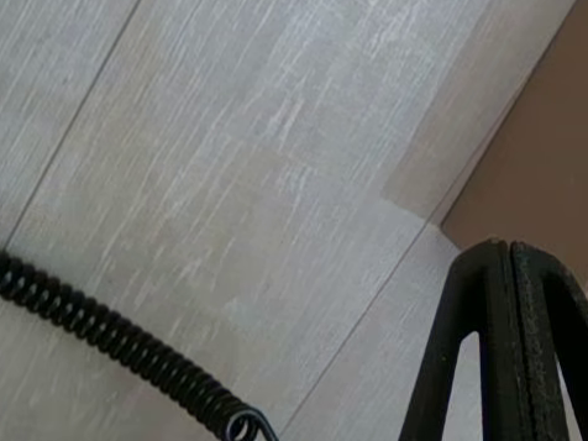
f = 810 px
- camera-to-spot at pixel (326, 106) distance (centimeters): 37
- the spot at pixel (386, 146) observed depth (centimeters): 39
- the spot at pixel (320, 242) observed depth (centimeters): 41
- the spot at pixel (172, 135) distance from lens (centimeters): 35
